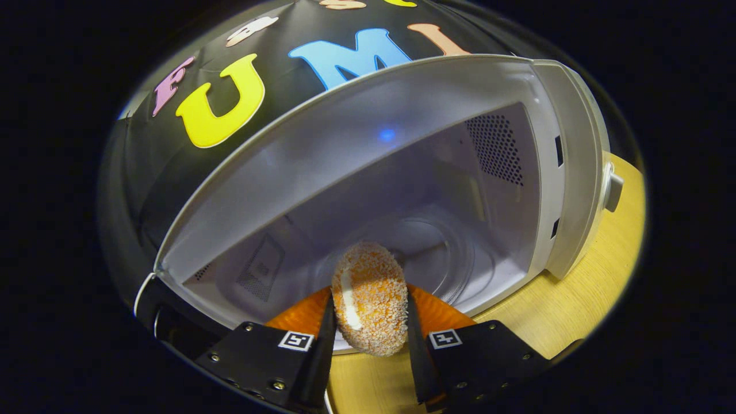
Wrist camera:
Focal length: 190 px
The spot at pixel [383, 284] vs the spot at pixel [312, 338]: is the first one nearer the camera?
nope

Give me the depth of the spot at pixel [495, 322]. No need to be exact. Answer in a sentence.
The camera is 6 cm from the spot at pixel [495, 322].

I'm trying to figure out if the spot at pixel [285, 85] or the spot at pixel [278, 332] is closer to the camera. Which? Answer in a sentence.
The spot at pixel [278, 332] is nearer.

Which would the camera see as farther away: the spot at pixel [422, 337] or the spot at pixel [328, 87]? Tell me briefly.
the spot at pixel [328, 87]

